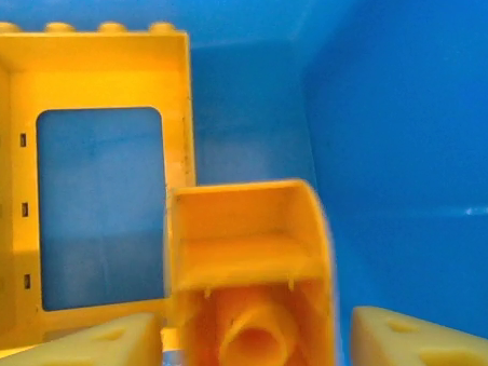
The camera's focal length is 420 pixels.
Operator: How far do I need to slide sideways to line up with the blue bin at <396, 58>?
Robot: Right by 3.6 centimetres.
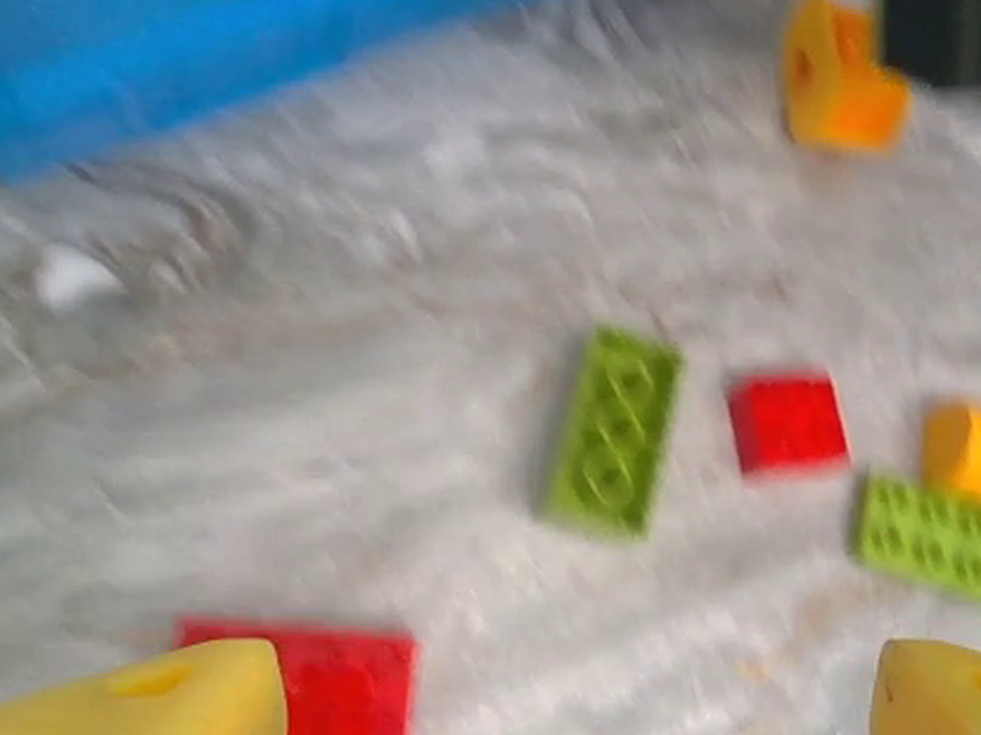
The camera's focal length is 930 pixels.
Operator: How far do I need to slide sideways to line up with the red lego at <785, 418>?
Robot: Right by 7.0 centimetres.
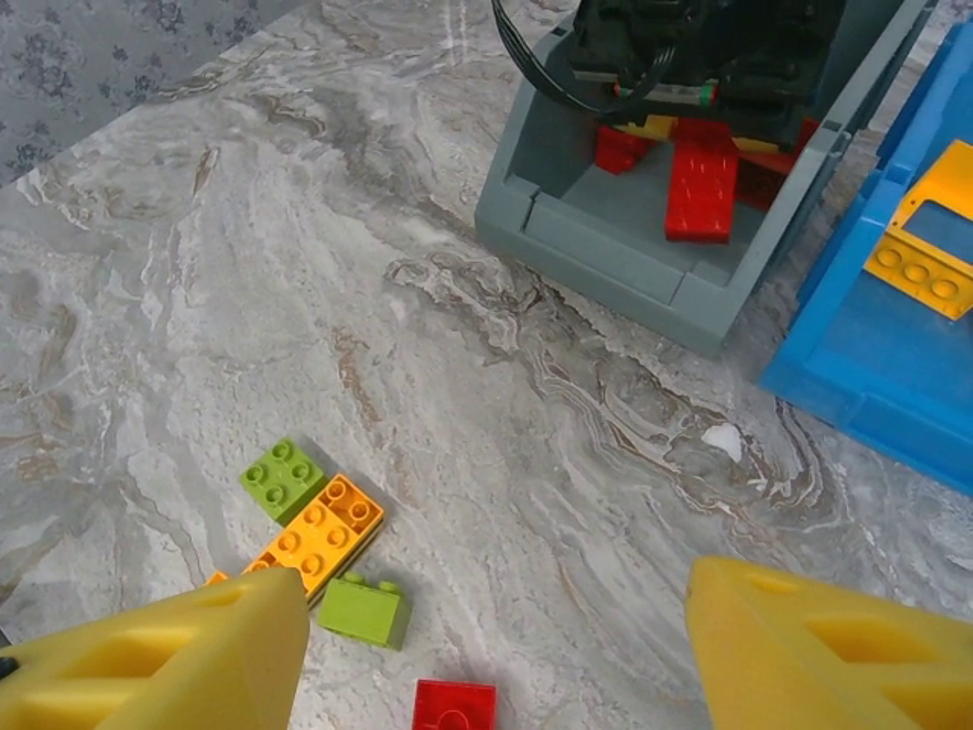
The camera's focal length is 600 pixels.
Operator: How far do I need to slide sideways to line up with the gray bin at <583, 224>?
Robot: Right by 4.9 centimetres.
